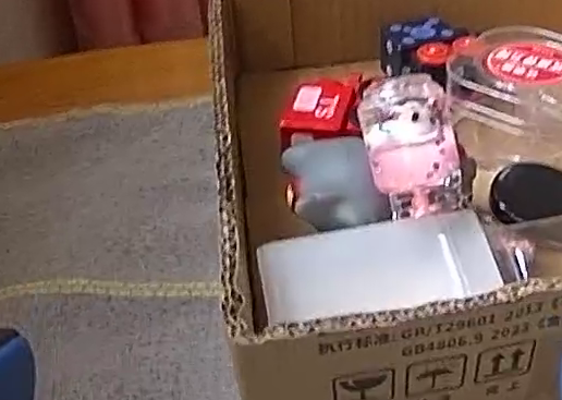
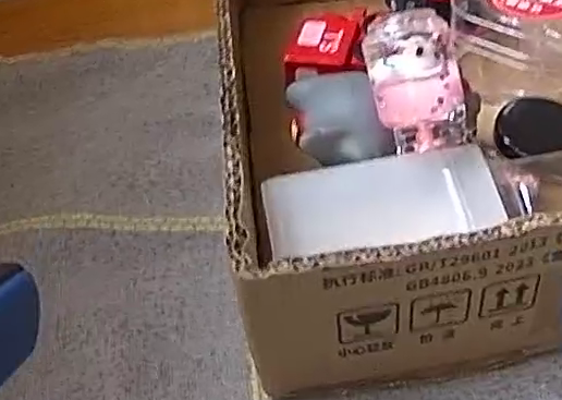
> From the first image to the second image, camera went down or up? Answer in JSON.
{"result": "down"}
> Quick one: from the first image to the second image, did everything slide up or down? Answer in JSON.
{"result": "up"}
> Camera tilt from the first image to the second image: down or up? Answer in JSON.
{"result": "down"}
